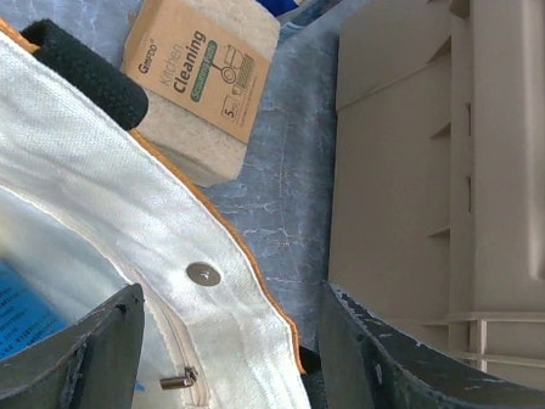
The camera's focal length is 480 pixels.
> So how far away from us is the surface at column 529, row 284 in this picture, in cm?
22.4 centimetres
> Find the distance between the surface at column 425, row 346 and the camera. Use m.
0.097 metres
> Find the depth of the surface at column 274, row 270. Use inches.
16.3 inches
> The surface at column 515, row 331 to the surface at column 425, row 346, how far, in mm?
153 millimetres
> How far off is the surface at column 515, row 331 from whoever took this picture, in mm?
224 millimetres
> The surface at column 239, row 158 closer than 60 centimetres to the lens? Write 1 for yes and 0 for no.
1
